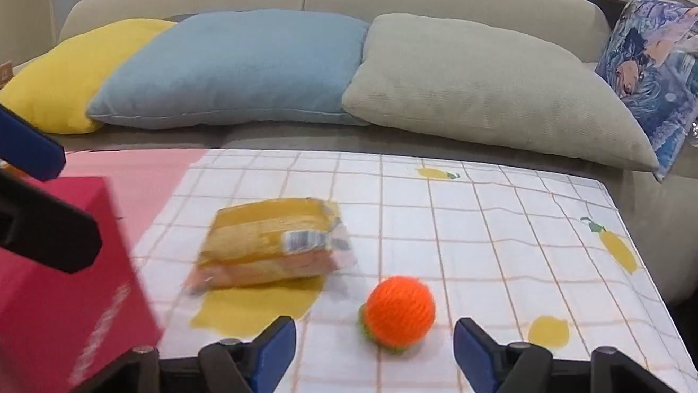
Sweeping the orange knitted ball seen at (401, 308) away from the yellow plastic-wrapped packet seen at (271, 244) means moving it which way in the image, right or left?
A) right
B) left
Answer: A
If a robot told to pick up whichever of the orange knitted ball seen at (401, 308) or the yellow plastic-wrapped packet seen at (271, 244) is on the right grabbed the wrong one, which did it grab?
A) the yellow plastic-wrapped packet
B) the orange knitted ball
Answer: A
